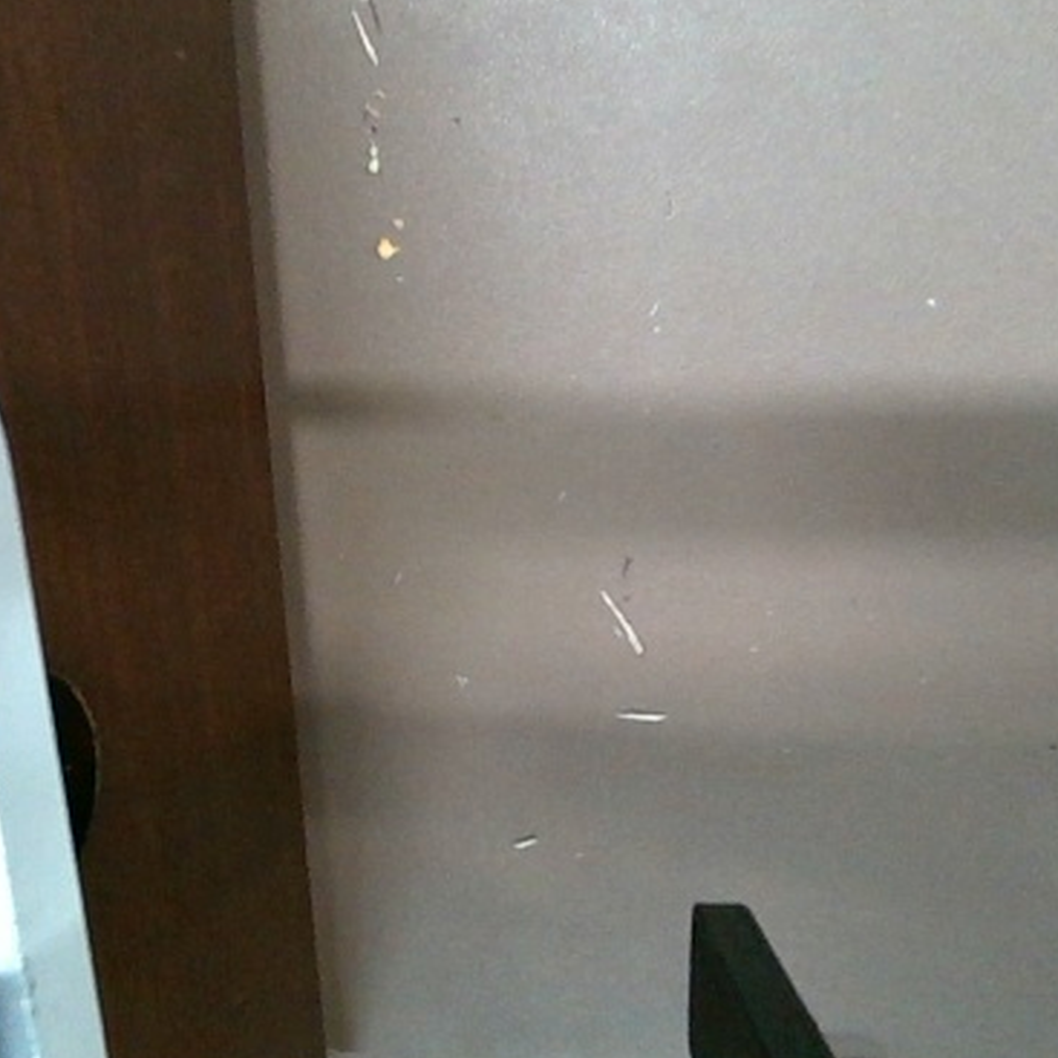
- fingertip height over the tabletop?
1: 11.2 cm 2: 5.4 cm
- 1
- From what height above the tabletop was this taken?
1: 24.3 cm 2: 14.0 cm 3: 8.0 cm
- 1
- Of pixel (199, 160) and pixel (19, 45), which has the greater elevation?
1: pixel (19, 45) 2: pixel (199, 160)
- 1
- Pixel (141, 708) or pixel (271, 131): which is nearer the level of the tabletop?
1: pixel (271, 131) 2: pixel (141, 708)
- 1
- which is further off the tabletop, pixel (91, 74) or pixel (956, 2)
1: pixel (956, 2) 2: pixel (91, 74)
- 2
